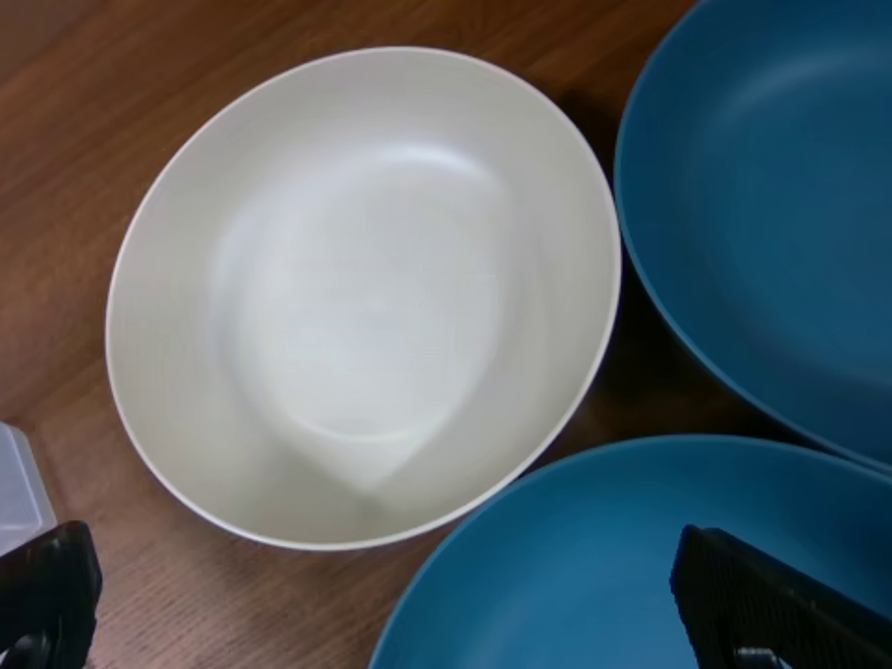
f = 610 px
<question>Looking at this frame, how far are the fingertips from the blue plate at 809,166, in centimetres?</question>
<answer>approx. 24.3 cm</answer>
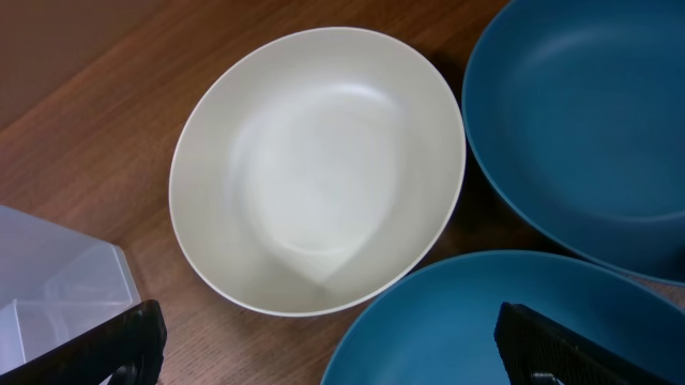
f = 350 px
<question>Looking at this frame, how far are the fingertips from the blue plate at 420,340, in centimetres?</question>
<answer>approx. 13.3 cm</answer>
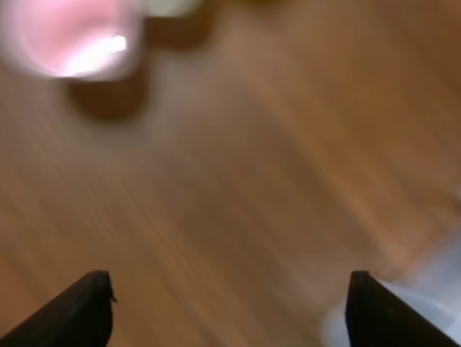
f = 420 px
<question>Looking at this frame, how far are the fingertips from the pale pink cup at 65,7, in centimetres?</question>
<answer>approx. 26.8 cm</answer>
